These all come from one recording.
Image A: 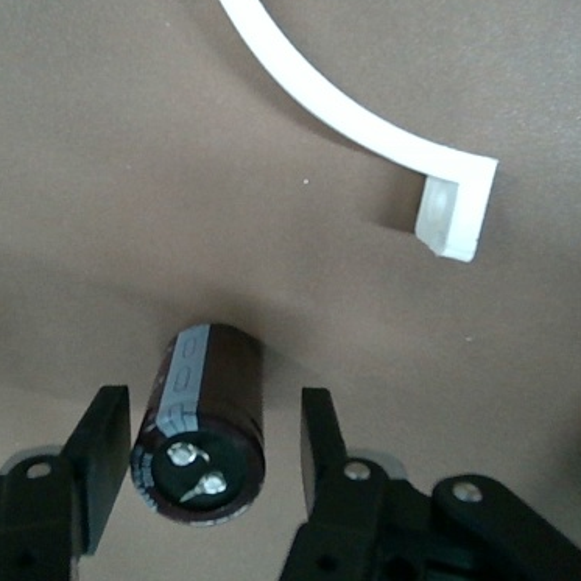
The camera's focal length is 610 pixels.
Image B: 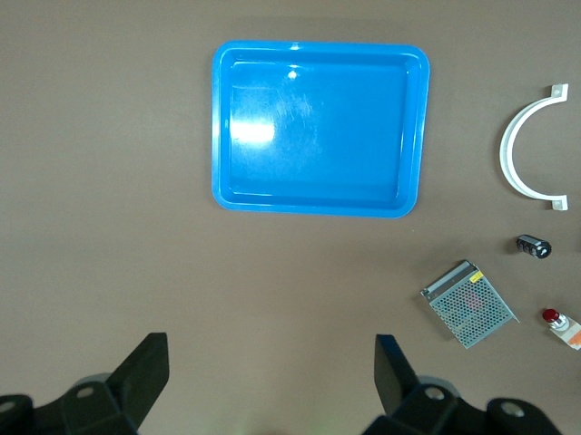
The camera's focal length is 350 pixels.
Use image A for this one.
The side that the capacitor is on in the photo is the left.
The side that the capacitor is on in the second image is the right.
